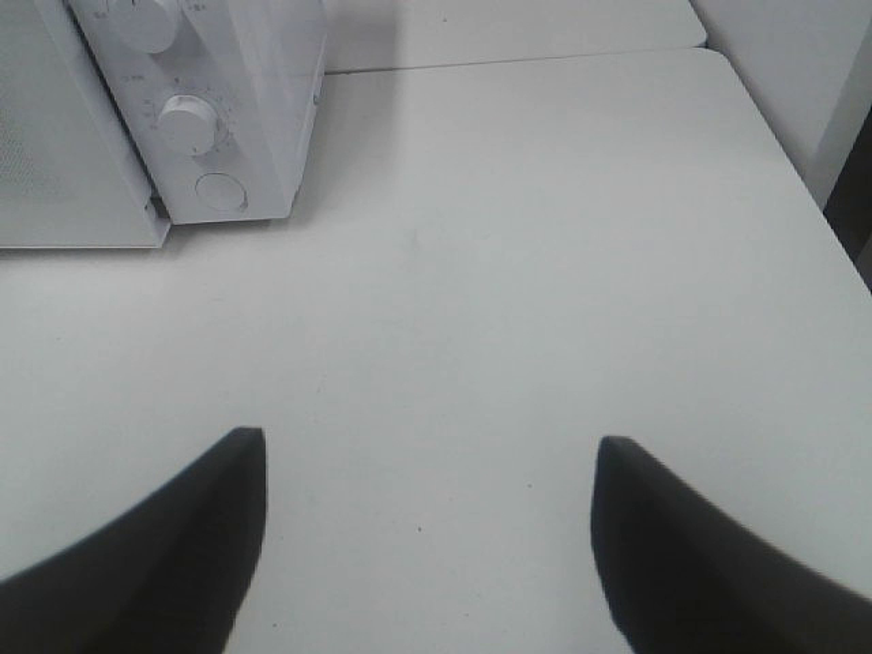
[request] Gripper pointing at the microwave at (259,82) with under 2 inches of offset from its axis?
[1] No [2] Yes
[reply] [1] No
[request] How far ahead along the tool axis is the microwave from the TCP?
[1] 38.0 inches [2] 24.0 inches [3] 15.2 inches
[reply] [3] 15.2 inches
